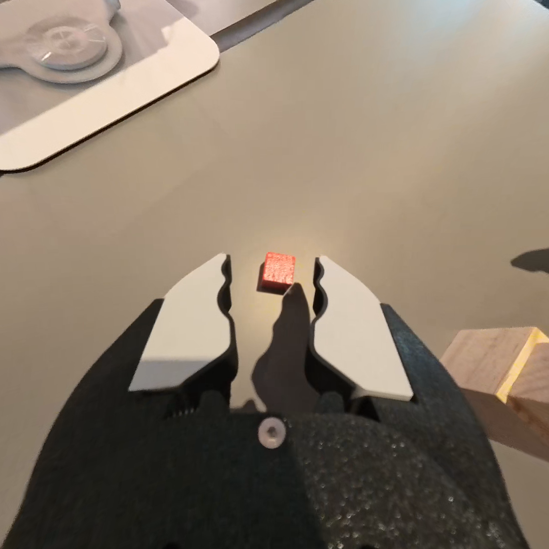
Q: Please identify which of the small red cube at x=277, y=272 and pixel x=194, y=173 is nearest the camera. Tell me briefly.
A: The small red cube at x=277, y=272, by the look of it.
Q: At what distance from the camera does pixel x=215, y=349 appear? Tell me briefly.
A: Its depth is about 7.1 centimetres.
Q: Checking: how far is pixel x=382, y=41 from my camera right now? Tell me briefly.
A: I'd say 27.1 centimetres.
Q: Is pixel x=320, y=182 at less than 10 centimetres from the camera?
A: No
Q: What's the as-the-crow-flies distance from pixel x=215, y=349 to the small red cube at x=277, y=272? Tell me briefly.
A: It comes to 9.0 centimetres.
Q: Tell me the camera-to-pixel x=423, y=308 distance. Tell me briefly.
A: It's roughly 18.3 centimetres from the lens.
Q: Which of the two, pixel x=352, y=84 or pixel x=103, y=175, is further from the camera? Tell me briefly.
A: Probably pixel x=352, y=84.
